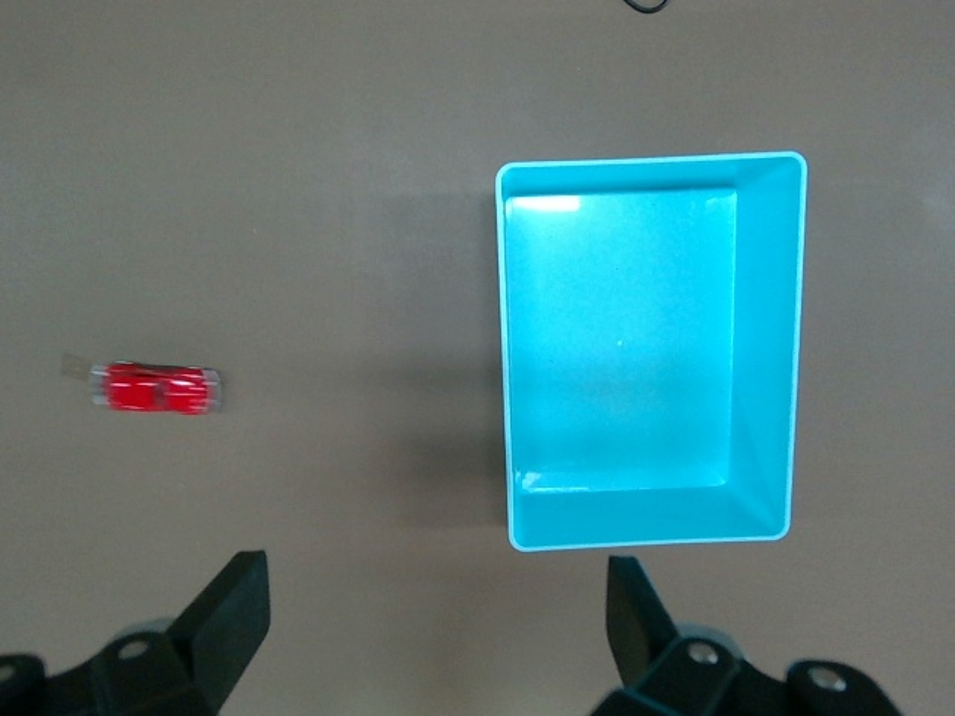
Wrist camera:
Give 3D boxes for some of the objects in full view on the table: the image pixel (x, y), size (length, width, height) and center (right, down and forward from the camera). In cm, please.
1. blue plastic bin: [651, 306], [31.9, 23.6, 9.4], [14.3, -0.5, 51.6] cm

